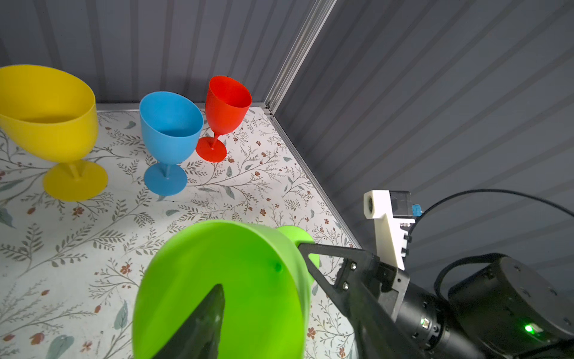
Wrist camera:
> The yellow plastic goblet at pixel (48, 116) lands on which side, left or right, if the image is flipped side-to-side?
right
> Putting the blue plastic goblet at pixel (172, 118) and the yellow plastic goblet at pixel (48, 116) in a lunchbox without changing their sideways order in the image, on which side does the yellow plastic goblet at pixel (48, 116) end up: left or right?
left
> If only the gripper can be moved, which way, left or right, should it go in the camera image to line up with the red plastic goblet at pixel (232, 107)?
left
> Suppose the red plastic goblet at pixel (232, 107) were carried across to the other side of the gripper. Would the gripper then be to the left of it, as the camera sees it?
yes
